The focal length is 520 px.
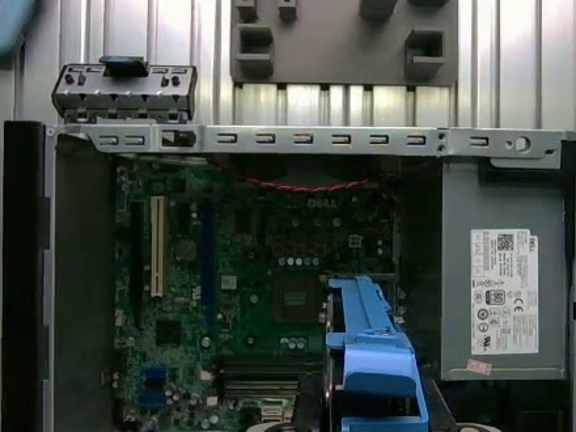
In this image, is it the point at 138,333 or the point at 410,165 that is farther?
the point at 138,333

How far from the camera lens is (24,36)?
0.476 metres

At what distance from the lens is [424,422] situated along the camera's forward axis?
123 mm

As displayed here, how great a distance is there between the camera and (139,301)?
463mm

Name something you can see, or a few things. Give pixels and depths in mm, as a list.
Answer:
- motherboard [267,283]: 460 mm
- blue rail [372,389]: 127 mm
- grey power-supply box [503,289]: 312 mm

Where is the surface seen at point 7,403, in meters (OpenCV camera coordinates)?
(-0.160, 0.107, 0.312)

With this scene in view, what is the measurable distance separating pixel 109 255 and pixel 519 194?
32.7 centimetres

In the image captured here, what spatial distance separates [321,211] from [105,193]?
18.0 cm

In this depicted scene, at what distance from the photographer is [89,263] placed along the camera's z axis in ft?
1.287

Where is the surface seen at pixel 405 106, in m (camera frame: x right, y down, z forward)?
(0.108, -0.100, 0.465)

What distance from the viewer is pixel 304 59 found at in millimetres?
463

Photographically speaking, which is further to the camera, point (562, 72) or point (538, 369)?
point (562, 72)

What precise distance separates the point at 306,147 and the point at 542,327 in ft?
0.602

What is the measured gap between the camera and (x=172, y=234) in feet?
1.509

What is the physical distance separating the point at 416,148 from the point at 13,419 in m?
0.280

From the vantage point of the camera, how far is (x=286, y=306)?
1.509ft

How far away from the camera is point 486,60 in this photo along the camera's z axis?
460mm

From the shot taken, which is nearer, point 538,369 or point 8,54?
point 538,369
